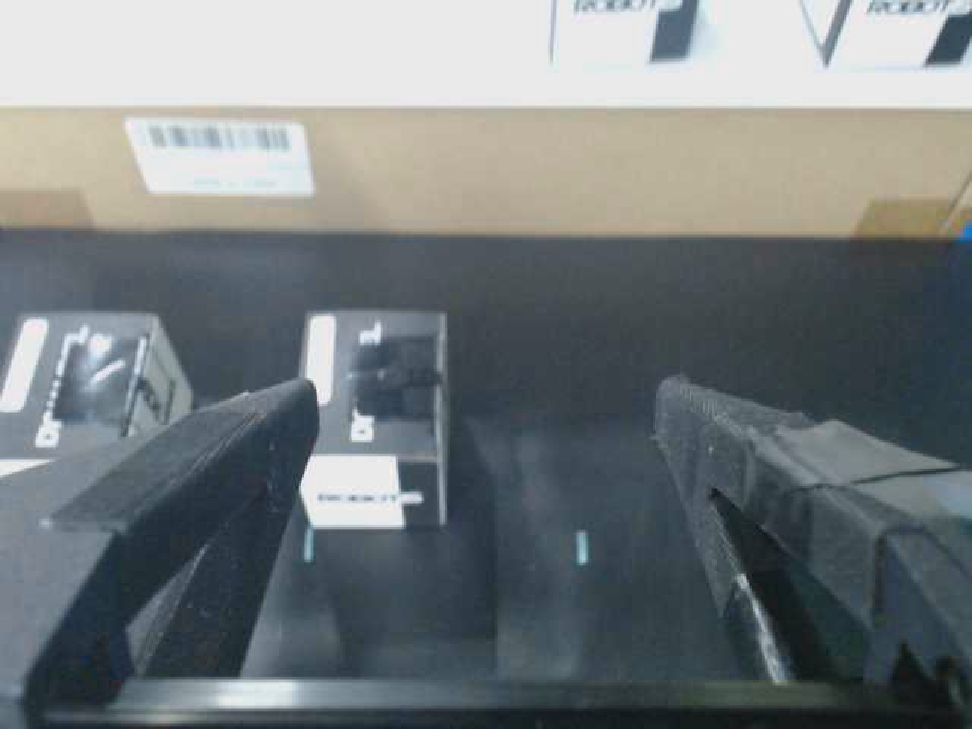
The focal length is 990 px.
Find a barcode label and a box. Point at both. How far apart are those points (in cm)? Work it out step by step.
Barcode label: at (184, 155), depth ≈ 39.6 cm
Box: at (375, 363), depth ≈ 33.3 cm
Offset in the image plane ≈ 11.9 cm
Depth offset = 39.6 - 33.3 = 6.3 cm
Distance = √(offset in the image plane² + depth offset²) = √(11.9² + 6.3²) = 13.5 cm
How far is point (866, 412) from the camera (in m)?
0.390
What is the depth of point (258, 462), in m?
0.127
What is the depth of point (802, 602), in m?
0.123
